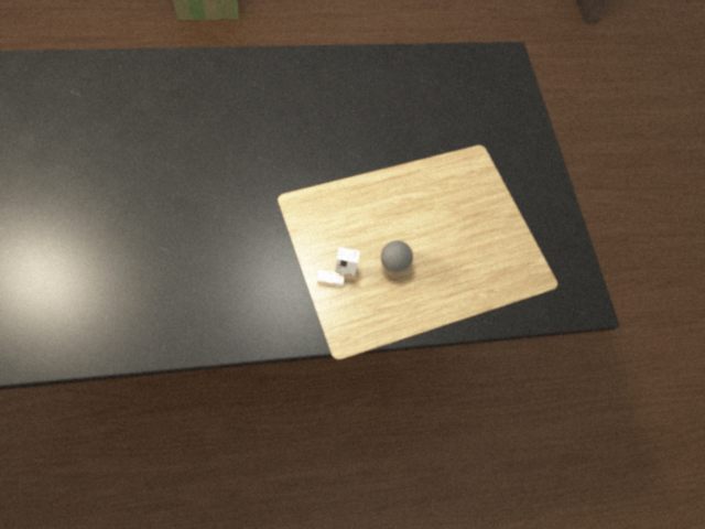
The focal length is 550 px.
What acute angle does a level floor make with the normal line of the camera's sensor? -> 65°.
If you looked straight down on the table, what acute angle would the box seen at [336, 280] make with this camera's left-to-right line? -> 6°.
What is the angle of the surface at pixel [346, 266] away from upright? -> 1°.
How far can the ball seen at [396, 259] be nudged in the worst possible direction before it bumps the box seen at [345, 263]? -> 5 centimeters.
